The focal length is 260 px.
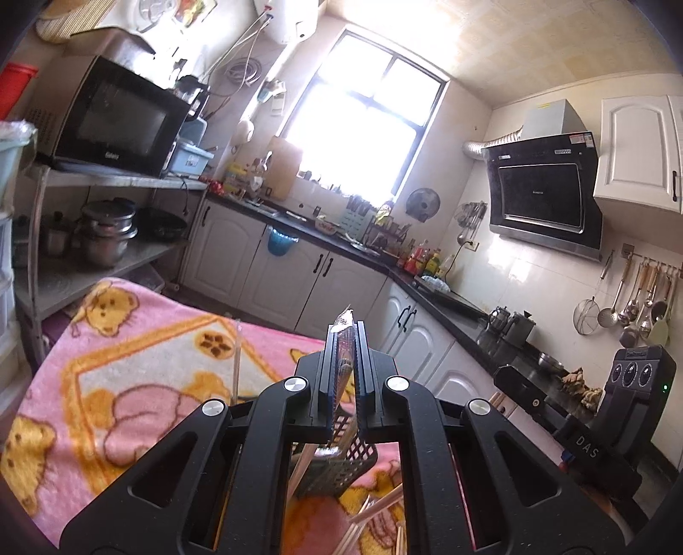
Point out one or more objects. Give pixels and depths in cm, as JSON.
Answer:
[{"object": "wrapped utensil", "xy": [345, 342], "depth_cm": 11.6}]

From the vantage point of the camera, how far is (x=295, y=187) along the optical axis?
2009mm

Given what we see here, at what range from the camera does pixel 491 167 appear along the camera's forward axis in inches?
56.33

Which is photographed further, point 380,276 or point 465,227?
point 465,227

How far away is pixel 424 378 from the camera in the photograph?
0.98 metres

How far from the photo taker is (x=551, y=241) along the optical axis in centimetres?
105.2

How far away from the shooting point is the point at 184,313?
20.96 inches

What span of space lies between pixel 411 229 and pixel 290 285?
3.792 feet

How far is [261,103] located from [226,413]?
7.195ft

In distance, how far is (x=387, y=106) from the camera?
6.651ft

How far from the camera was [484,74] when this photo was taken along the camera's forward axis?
1598mm

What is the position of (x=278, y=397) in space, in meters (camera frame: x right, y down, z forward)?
(-0.018, 0.036, 0.069)

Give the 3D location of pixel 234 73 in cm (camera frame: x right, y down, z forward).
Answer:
(-70.1, -132.1, 127.2)

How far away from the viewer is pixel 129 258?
2.719 ft

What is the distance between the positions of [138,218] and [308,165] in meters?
1.40

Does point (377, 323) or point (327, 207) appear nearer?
point (377, 323)

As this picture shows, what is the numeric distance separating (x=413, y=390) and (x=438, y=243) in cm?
232.1

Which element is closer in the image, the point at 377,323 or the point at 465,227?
the point at 377,323
